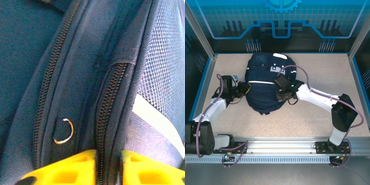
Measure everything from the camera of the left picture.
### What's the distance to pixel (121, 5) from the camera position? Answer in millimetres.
98 millimetres

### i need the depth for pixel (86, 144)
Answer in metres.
0.090 metres

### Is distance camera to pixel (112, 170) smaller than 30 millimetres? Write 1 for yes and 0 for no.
0

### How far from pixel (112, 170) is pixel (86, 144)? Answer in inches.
0.7 inches

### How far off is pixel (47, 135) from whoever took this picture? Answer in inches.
3.6 inches

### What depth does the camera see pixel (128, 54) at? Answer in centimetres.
8.3 centimetres

